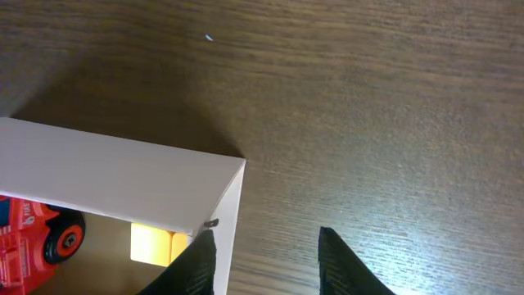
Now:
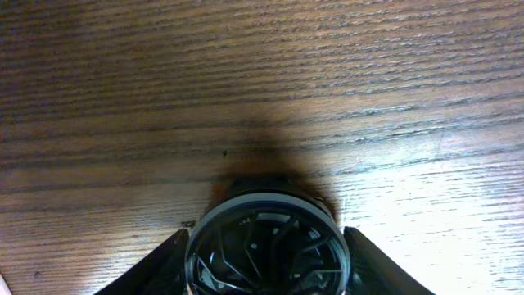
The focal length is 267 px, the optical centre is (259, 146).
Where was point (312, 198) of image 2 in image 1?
out of view
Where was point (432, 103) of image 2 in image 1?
out of view
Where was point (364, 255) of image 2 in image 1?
on the gripper
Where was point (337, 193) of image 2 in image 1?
out of view
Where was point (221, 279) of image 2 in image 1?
out of view
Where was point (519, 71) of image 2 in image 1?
out of view
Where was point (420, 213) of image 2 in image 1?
out of view
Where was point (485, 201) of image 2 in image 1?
out of view
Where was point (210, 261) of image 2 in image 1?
out of view
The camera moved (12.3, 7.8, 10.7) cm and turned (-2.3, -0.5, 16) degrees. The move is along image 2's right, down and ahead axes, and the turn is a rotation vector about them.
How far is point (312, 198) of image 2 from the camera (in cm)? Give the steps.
In image 1: out of view, so can't triangulate
Estimated depth ≈ 9.3 cm
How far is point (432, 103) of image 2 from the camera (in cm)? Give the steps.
In image 1: out of view, so can't triangulate
Estimated depth ≈ 8.9 cm
